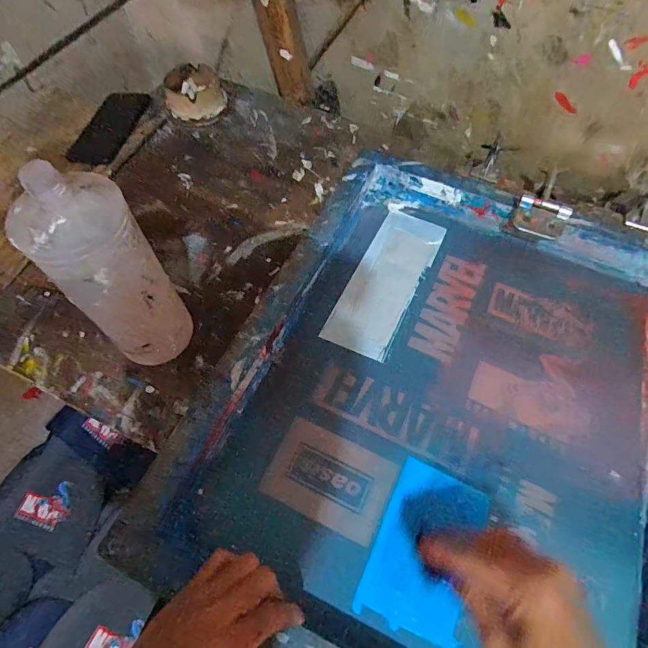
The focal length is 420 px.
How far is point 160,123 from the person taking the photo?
25.69 inches

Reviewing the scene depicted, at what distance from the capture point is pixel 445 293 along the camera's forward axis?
1.666ft

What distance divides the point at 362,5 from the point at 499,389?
1.776ft

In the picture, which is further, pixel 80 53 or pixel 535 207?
pixel 80 53

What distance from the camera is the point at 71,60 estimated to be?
70.9cm

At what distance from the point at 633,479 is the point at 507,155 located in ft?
1.536

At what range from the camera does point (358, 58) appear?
0.632m

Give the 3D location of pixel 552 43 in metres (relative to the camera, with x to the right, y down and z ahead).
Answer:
(0.278, -0.343, 0.508)

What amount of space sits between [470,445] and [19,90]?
2.716 ft

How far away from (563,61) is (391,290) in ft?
1.170

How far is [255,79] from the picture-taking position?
30.26 inches

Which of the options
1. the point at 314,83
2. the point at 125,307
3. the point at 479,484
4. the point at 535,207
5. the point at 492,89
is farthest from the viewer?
the point at 314,83

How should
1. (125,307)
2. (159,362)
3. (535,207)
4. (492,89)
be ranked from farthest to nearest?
1. (492,89)
2. (535,207)
3. (159,362)
4. (125,307)

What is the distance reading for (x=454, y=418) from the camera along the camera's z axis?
0.434 m

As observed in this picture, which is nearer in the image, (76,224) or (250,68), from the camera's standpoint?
(76,224)

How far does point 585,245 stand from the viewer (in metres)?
0.527

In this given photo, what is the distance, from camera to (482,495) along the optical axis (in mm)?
396

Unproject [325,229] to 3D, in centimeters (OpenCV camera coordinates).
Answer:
(0.2, -11.5, 50.8)

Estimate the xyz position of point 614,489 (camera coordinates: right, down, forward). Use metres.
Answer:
(0.279, 0.159, 0.400)

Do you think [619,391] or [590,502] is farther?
[619,391]

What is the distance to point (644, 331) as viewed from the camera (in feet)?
1.616

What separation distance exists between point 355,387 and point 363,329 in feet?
0.231

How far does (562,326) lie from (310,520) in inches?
14.28
